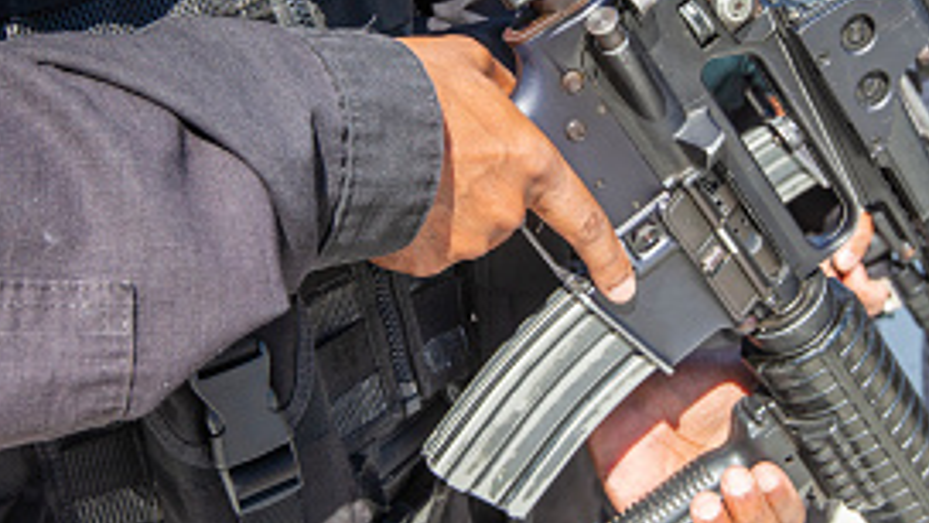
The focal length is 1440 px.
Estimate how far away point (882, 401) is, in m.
1.006
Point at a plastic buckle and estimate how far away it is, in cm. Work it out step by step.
Location: (247, 432)
Edges: (230, 367), (264, 504)
Size in pixels = √((264 - 230)² + (504 - 367)²) = 141 px
Physical size ≈ 7.9 cm
Distance = focal length · physical size / size in pixels = 1440 · 7.9 / 141 = 80.7 cm
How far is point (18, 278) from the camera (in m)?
0.691
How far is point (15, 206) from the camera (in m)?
0.693
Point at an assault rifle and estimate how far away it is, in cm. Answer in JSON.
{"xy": [613, 121], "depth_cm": 91.3}
